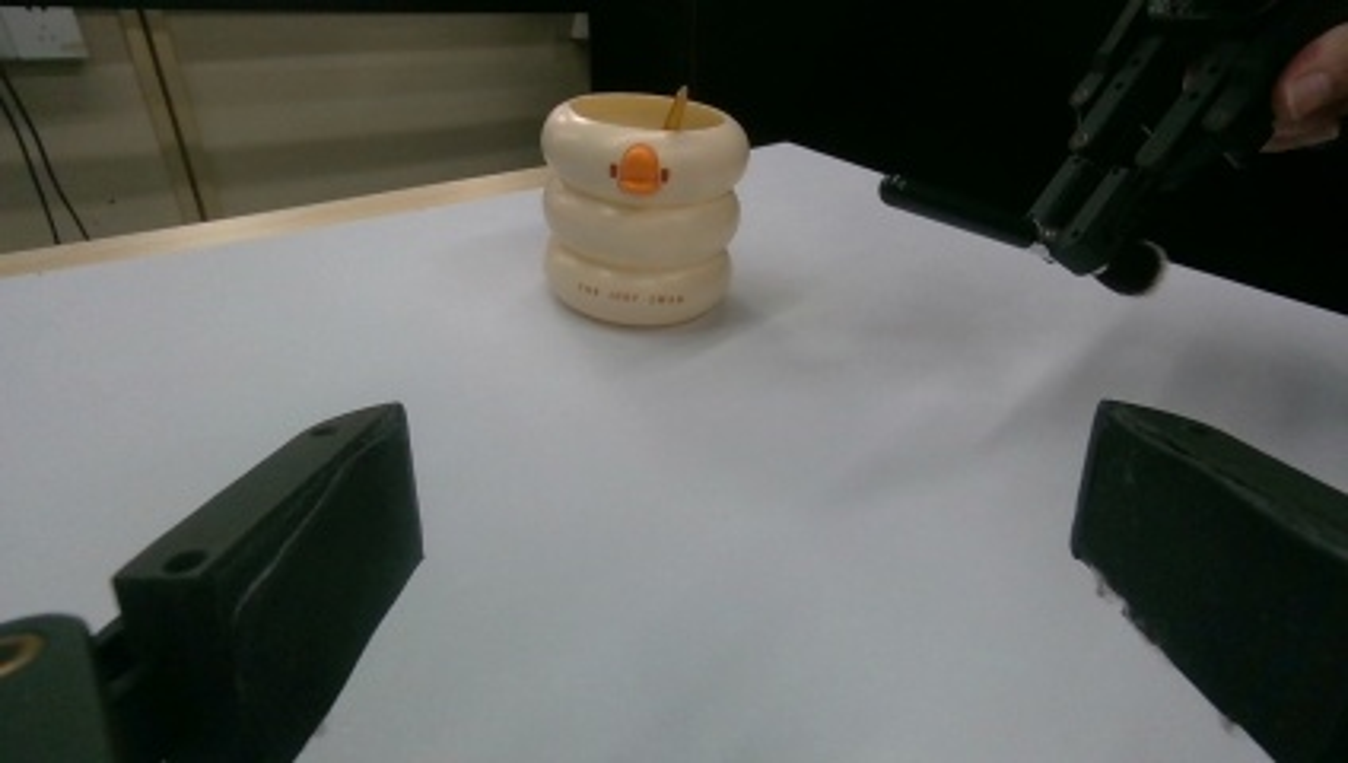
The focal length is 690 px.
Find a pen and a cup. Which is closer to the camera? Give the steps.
Pen: at (955, 208), depth ≈ 25.3 cm
Cup: at (643, 208), depth ≈ 32.3 cm
Compare the depths: 25.3 < 32.3
Answer: pen
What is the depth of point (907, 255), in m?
0.478
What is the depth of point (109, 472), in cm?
24.0
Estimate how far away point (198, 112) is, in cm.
129.2
